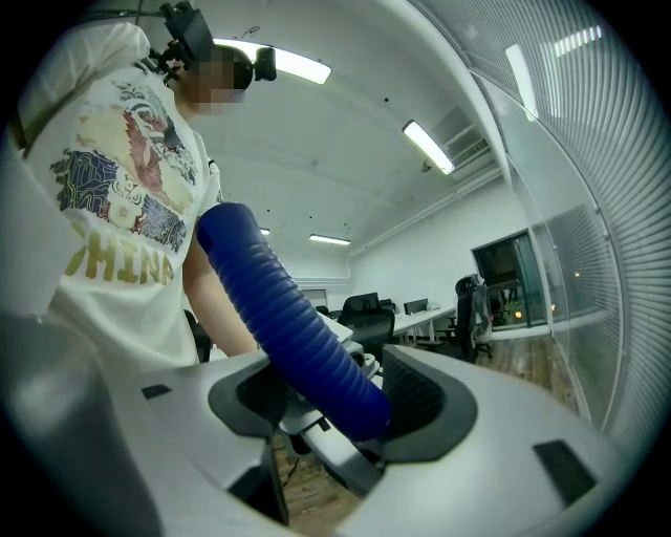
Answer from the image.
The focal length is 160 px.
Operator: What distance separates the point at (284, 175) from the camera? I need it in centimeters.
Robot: 285.1
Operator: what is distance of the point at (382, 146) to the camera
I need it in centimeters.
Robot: 243.0
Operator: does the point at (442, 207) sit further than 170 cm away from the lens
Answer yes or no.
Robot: yes
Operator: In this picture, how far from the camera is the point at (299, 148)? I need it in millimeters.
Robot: 2343
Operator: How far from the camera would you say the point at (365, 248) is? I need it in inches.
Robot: 205.7
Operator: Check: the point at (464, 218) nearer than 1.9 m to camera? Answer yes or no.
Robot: no
